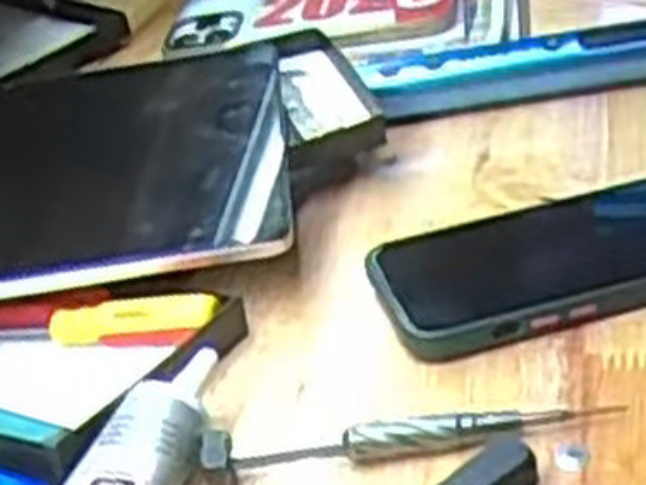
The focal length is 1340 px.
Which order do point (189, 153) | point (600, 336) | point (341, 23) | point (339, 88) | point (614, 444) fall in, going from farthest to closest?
point (341, 23) > point (339, 88) > point (189, 153) > point (600, 336) > point (614, 444)

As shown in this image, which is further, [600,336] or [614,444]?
[600,336]

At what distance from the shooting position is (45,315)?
1.670ft

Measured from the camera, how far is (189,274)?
0.497 metres

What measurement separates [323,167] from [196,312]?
10.9cm

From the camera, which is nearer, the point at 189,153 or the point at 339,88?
the point at 189,153

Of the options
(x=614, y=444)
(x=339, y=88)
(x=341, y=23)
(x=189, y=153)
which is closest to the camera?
(x=614, y=444)

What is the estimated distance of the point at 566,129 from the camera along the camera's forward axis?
635 mm

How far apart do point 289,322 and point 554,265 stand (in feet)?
0.328

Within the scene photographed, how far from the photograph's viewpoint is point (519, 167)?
570 millimetres

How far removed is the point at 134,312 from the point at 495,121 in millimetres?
218

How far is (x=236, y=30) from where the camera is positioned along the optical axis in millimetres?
739

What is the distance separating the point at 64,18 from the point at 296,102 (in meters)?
0.306

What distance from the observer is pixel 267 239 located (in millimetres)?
500

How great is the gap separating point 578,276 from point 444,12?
0.917 feet

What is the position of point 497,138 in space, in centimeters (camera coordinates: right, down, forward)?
(8.3, -4.9, 63.4)

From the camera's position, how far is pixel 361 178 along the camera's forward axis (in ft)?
1.965

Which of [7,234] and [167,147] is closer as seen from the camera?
[167,147]

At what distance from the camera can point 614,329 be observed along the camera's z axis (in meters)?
0.452

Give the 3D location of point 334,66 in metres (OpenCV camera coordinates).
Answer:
(0.005, -0.085, 0.644)

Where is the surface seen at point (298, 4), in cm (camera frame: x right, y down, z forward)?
(-1.4, -13.2, 73.5)

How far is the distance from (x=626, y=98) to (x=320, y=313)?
21.4 cm

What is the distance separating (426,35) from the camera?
2.308 feet
